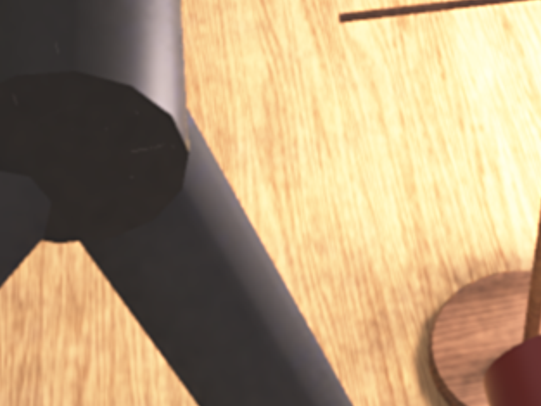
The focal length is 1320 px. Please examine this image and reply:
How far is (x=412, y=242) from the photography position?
94.0 cm

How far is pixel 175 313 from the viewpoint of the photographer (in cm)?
47.0

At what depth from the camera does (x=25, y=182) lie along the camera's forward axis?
0.40 m

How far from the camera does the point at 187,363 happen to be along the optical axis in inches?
19.53

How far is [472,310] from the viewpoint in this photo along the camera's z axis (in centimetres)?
87.8

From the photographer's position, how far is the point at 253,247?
0.48 meters

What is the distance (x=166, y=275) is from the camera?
0.46 meters
